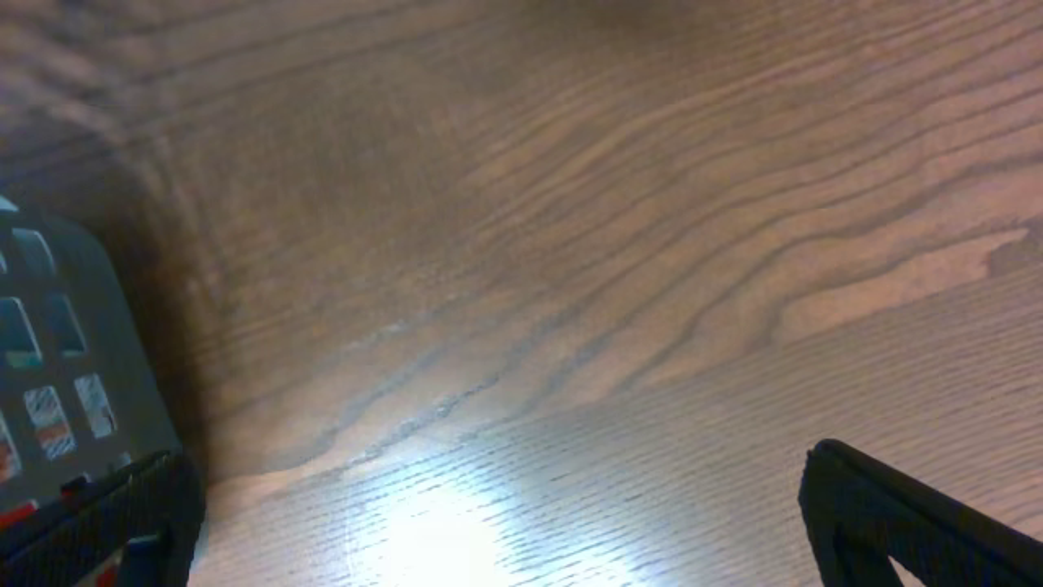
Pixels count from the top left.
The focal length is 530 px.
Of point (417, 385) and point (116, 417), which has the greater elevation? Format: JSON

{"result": "point (116, 417)"}

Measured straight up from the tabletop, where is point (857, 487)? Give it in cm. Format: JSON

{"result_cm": 17.8}

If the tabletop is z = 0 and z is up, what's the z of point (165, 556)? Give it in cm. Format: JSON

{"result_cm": 17.7}

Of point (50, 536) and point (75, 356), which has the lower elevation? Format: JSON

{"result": "point (75, 356)"}

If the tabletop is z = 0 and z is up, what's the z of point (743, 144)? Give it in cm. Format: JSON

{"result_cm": 0.0}

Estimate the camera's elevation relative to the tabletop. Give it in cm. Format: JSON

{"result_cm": 25.4}

